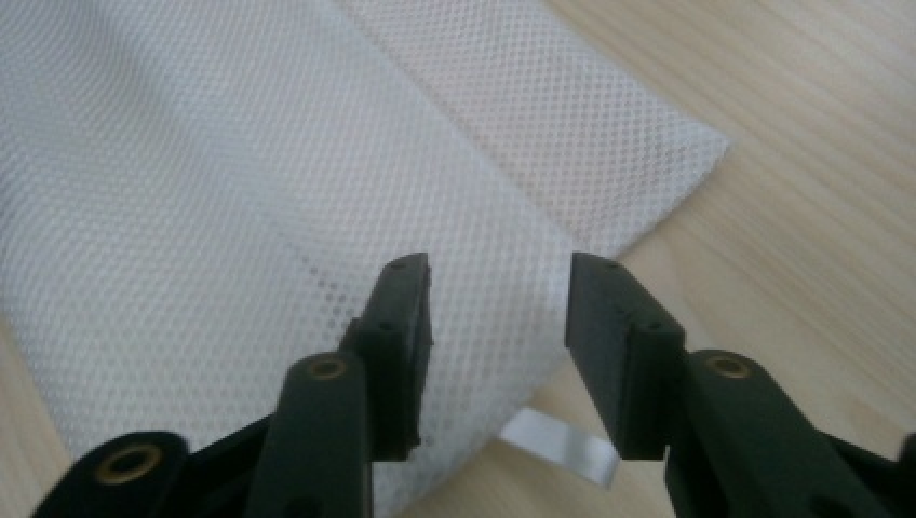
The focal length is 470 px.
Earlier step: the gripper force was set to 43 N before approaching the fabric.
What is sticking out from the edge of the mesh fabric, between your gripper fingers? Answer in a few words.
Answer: A small white tag
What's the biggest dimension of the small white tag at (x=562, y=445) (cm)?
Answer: Approximately 3.4 cm
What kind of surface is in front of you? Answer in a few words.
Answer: A light wood-grain surface
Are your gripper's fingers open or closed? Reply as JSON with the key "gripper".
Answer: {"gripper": "open"}
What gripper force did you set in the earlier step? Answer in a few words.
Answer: 43 N
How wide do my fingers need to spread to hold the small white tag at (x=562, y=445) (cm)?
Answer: Approximately 1.2 cm
